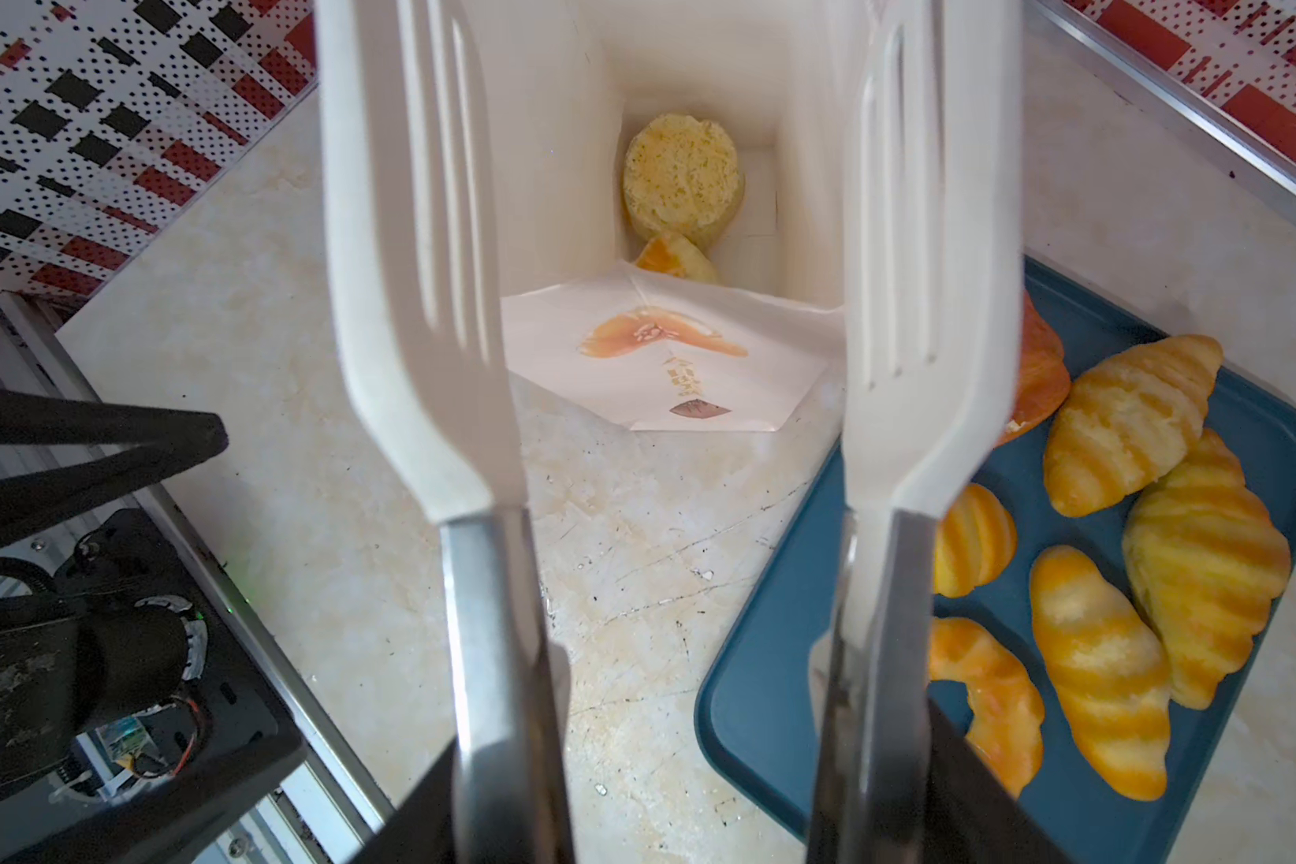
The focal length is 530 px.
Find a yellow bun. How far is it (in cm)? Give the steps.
Pixel: (683, 179)
Endpoints: (624, 167), (743, 194)
Apparent size = √((743 - 624)² + (194 - 167)²) = 122 px
True size ≈ 7.7 cm
Distance from the camera = focal length × true size / apparent size = 530 × 7.7 / 122 = 33.5 cm
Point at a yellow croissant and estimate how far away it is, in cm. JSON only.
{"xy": [1203, 543], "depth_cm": 29.7}
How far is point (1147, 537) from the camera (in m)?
0.317
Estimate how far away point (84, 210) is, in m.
0.440
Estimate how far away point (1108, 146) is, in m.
0.396
